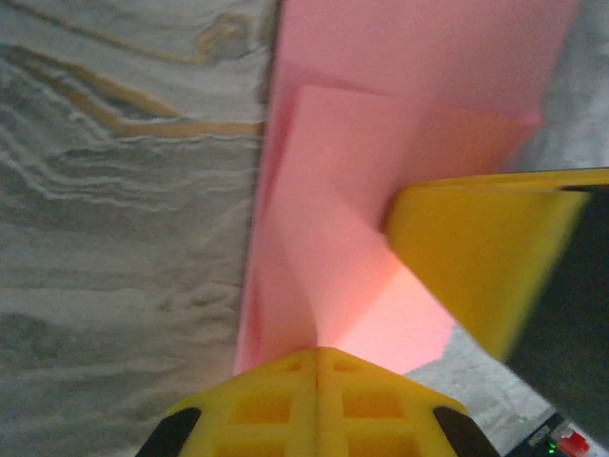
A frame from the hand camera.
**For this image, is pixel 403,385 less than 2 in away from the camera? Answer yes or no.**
no

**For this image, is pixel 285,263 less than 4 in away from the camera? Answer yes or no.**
yes

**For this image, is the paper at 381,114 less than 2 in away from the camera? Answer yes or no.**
no

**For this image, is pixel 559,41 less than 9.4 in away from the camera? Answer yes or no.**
yes

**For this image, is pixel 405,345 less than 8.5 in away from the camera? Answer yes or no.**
yes

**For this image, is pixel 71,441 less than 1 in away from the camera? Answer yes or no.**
no

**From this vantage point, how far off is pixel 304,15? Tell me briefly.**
About 2.5 in.

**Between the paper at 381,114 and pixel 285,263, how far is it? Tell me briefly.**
Approximately 1.5 in.

